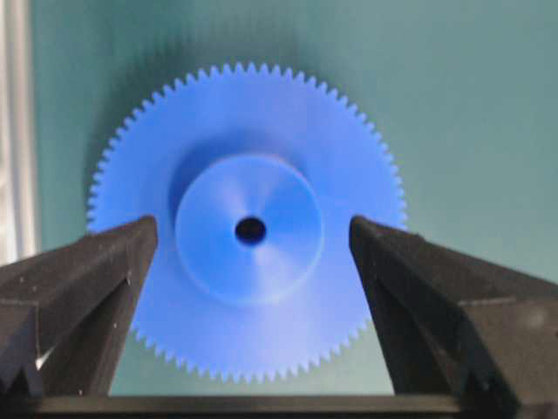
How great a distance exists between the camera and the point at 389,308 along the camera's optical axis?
0.139 metres

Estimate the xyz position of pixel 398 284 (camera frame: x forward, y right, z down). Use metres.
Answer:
(0.123, 0.029, 0.017)

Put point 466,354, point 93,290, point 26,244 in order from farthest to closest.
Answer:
point 26,244
point 93,290
point 466,354

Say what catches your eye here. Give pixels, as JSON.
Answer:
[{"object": "large gear", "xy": [271, 262]}]

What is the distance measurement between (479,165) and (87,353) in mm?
183

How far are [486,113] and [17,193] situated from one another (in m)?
0.200

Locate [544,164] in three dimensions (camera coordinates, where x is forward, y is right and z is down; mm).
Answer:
(239, 119, -18)

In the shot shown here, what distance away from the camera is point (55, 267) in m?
0.116

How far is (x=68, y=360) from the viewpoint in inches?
5.05

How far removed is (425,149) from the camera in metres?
0.243

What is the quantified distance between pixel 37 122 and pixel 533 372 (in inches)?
8.39

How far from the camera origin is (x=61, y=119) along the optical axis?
0.784 feet

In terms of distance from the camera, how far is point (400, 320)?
0.446ft

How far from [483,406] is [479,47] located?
18.6 centimetres

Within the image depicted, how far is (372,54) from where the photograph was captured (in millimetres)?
239

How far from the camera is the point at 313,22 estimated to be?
237 mm

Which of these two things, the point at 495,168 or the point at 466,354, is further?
the point at 495,168
